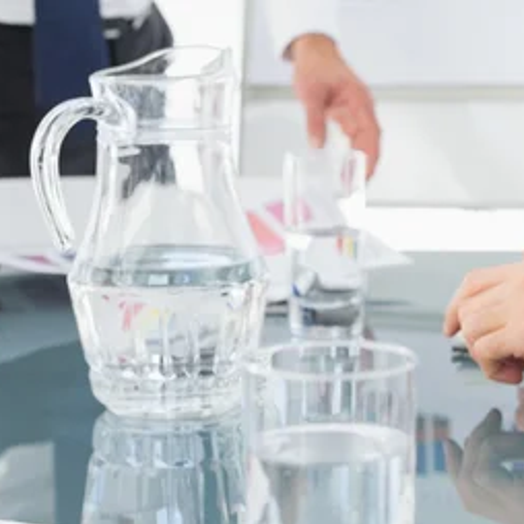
1. Find the depth of the spot at (x=518, y=483).
1) 77 centimeters
2) 136 centimeters
3) 44 centimeters
4) 25 centimeters
2
2. Find the depth of the glass water pitcher at (x=159, y=238).
1) 145 centimeters
2) 233 centimeters
3) 375 centimeters
1
3. Find the depth of the spot at (x=213, y=415).
1) 148 centimeters
2) 248 centimeters
3) 417 centimeters
1
4. Find the depth of the spot at (x=302, y=238).
1) 41 centimeters
2) 84 centimeters
3) 175 centimeters
3
5. Find the depth of the spot at (x=343, y=355).
1) 945 centimeters
2) 455 centimeters
3) 106 centimeters
4) 219 centimeters
3
